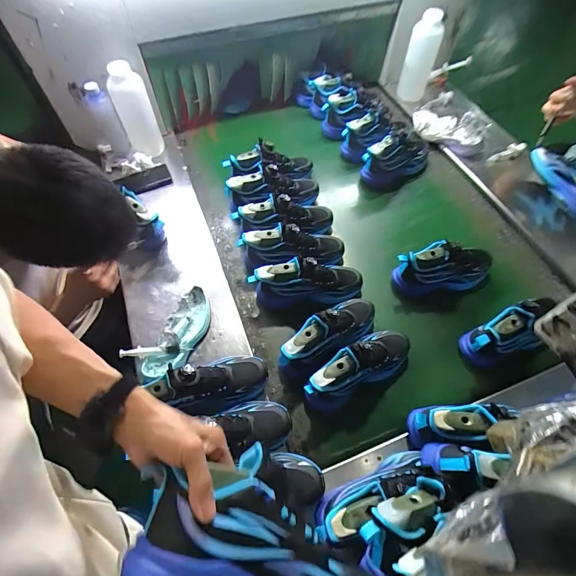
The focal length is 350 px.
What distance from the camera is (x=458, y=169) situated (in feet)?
3.35

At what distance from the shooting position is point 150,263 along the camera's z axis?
0.88 m

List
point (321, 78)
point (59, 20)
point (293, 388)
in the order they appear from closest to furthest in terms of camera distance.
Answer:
1. point (293, 388)
2. point (59, 20)
3. point (321, 78)

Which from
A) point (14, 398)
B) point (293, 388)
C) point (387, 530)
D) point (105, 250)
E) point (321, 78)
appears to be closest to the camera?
point (14, 398)

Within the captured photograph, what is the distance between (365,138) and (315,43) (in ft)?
1.06

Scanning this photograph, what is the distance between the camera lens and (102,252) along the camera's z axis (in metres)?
0.54

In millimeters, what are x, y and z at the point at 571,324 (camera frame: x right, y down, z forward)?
(133, 17, 163)

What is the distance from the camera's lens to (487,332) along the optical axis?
68.5 cm

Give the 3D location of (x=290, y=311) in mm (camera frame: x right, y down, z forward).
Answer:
(6, 57, 834)

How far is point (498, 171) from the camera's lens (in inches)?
42.34

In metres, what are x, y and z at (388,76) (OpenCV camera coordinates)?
(0.360, -0.760, 1.250)

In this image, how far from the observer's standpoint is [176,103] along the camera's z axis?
1161 millimetres

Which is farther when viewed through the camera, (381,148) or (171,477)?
(381,148)

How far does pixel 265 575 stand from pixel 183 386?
0.33m

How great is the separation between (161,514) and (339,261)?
0.67 meters

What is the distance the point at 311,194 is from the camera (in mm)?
959

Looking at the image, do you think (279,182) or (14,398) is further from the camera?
(279,182)

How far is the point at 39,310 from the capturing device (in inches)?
14.41

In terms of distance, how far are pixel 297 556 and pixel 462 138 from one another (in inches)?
44.21

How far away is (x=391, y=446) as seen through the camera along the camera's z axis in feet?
2.13

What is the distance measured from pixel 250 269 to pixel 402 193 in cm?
48.6

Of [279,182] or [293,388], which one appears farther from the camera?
[279,182]

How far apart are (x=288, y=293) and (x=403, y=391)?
34.8 cm
